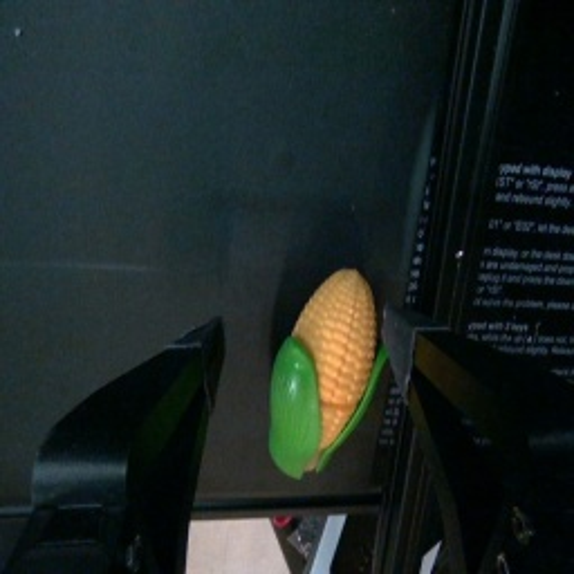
**Question:** what is distance of the point at column 70, row 532 to the camera
A) 6.7 cm
B) 11.1 cm
C) 18.5 cm
D) 30.6 cm
**Answer:** A

**Question:** How far does the point at column 70, row 532 sit from the point at column 106, row 433?
A) 2.7 cm
B) 4.9 cm
C) 1.4 cm
**Answer:** C

**Question:** How much greater is the camera distance to the point at column 433, row 395 than to the point at column 99, row 528?
A) 2.8 cm
B) 5.2 cm
**Answer:** B

